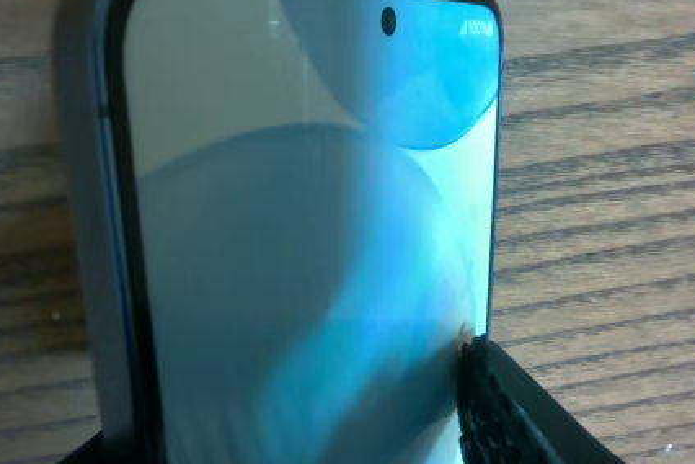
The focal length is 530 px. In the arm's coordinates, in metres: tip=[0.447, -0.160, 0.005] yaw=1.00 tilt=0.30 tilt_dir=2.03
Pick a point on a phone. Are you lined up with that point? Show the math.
Phone: at (279, 79)
Going straight down, the gripper lands at: (323, 373)
Error right in the picture ≈ -0.008 m
Error up in the picture ≈ 0.052 m
Picture right, in the arm's axes = (cos(yaw), sin(yaw)) = (cos(1.00), sin(1.00)) = (0.540, 0.841)
Picture up, in the arm's axes = (-sin(yaw), cos(yaw)) = (-0.841, 0.540)
Move = error right * picture right + error up * picture up = -0.008 * (0.540, 0.841) + 0.052 * (-0.841, 0.540) = (-0.048, 0.021) m
Goal = tip + move = (0.447, -0.160) + (-0.048, 0.021) = (0.399, -0.139) m
Length of the move = sqrt((-0.048)^2 + 0.021^2) = 0.052 m
Lined up (within 0.02 m)? 0.052 >= 0.02, so no
